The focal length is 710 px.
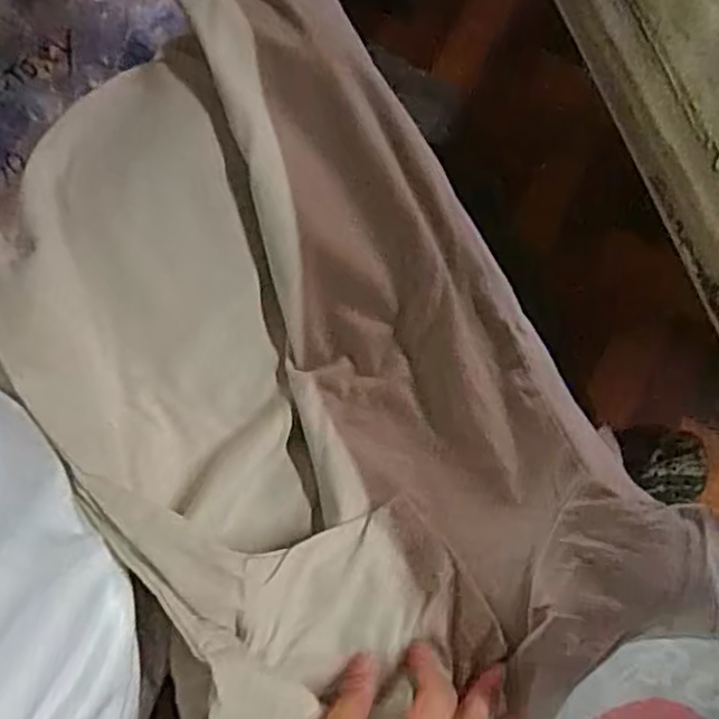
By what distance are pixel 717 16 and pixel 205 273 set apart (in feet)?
1.09

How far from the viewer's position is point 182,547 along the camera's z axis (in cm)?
38.6

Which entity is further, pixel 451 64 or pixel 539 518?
pixel 451 64

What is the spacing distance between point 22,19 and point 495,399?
0.55 m

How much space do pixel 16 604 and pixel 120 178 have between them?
26.4cm

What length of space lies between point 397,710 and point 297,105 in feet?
1.26

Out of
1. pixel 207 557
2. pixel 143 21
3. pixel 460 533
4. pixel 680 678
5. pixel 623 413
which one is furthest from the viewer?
pixel 623 413

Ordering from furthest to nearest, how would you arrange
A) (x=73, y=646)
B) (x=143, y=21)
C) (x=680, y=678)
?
(x=680, y=678), (x=143, y=21), (x=73, y=646)

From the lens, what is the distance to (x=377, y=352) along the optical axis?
496 millimetres

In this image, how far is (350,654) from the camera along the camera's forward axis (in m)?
0.42

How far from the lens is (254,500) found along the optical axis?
18.01 inches

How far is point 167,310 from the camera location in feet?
1.55

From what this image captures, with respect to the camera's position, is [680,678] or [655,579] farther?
[680,678]

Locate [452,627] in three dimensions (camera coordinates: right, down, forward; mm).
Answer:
(59, 164, 437)

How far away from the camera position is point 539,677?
44.8 cm

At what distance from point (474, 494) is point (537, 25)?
87.5 centimetres

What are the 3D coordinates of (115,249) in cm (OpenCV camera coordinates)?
(-15.1, -7.1, 46.9)

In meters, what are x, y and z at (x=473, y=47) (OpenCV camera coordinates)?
(0.190, -0.513, 1.125)

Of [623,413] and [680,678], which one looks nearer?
[680,678]

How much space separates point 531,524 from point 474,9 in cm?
95.9

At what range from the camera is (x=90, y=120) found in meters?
0.47

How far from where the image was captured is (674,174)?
28.5 centimetres

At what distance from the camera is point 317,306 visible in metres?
0.49
